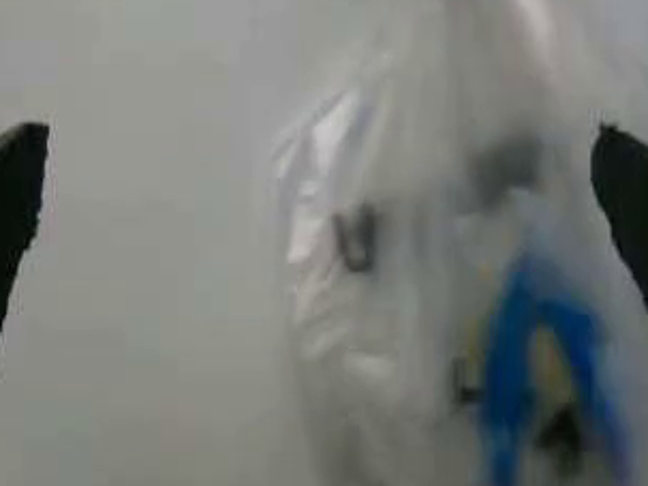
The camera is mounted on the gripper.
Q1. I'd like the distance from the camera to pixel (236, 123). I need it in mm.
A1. 406 mm

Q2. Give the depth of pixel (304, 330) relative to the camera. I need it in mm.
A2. 418 mm

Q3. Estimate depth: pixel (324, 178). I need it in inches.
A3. 16.3 in

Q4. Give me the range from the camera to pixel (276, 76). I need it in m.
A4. 0.411 m

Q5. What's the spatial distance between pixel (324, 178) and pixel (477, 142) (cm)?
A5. 10.1 cm

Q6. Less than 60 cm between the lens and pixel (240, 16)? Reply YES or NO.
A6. YES

